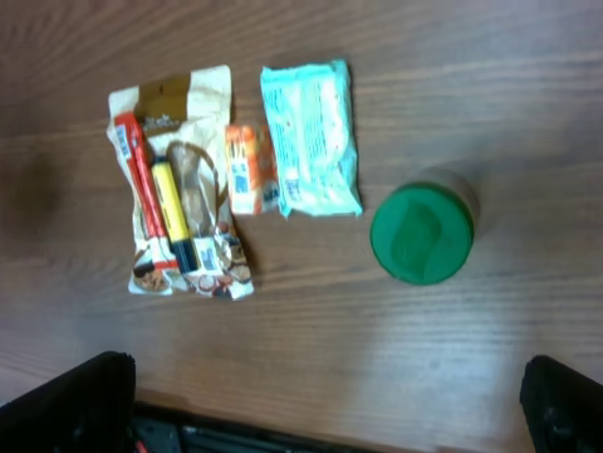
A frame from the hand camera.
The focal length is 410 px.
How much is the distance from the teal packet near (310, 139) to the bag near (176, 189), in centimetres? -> around 15.0 cm
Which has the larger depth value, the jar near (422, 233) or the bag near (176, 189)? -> the bag
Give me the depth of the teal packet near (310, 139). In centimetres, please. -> around 33.5 cm
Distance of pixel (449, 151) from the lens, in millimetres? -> around 313 mm
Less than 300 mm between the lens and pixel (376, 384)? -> no
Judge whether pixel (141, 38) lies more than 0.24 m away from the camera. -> yes
